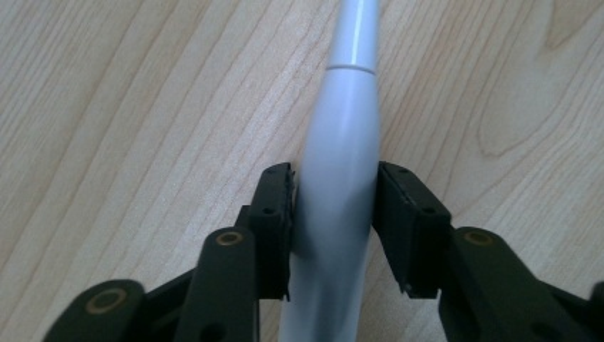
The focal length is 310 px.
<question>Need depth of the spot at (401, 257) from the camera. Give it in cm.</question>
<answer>7.7 centimeters</answer>
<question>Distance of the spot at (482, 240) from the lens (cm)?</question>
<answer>6.8 centimeters</answer>
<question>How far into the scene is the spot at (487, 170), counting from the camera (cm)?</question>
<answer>11.0 centimeters</answer>
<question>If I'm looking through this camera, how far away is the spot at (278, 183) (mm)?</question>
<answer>85 millimeters</answer>
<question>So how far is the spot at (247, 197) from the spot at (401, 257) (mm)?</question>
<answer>59 millimeters</answer>
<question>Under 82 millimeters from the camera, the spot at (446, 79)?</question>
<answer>No</answer>
